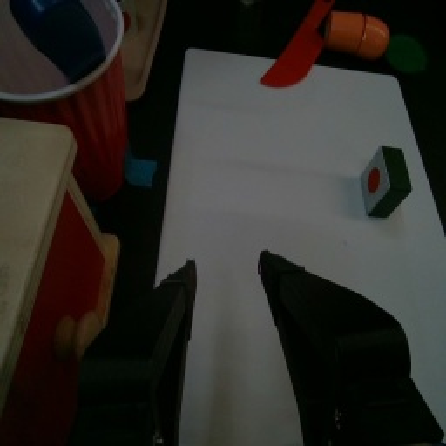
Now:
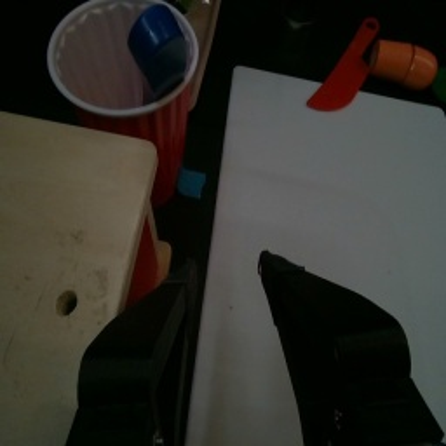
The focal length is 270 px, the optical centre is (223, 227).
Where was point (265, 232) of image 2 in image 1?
[218, 215]
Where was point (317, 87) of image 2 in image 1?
[271, 65]
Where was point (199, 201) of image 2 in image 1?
[150, 190]
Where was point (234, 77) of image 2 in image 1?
[185, 60]
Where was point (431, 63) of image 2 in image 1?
[382, 32]
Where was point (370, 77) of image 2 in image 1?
[324, 50]
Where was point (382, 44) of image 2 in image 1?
[334, 15]
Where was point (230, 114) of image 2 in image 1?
[182, 98]
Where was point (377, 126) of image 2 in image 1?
[332, 98]
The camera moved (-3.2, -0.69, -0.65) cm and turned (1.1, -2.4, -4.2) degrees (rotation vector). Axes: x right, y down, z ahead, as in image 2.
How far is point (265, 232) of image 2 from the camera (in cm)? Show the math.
Match in image 1: (218, 215)
Lens distortion: small
Without the rotation = (218, 215) rotated by (-1.1, 2.4, 4.2) degrees = (230, 220)
Disparity in x = 230 − 265 = -35 px
Pixels from centre = 230 − 223 = 7 px
Depth = (focal length × move right − pixels from centre × move ahead) ÷ disparity = (270 × (-3.2) − 7 × (-0.65)) ÷ (-35) = (-864 − (-4.55)) ÷ (-35) = -859.45 ÷ (-35) = 24.6 cm
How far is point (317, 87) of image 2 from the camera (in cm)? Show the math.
Match in image 1: (271, 65)
Lens distortion: small, but non-square pixels can throw off triangulation
Depth by eye ≈ 31.8 cm
